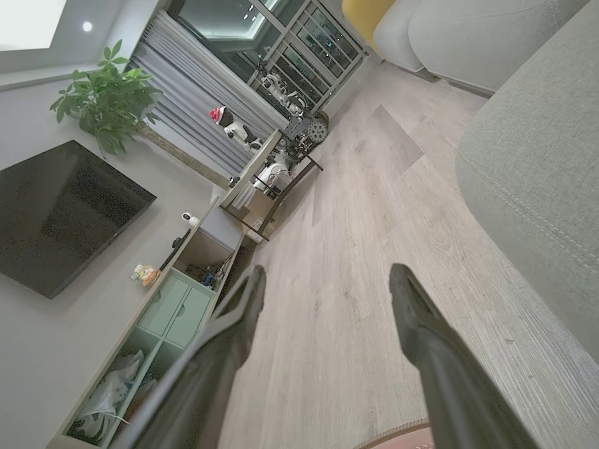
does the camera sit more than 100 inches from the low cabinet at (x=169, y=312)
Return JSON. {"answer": false}
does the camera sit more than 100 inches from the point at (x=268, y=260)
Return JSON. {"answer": false}
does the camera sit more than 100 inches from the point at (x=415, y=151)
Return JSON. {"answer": false}
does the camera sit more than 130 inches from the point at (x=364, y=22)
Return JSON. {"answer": false}
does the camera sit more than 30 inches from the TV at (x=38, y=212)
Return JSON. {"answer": true}
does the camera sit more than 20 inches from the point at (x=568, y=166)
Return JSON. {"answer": false}
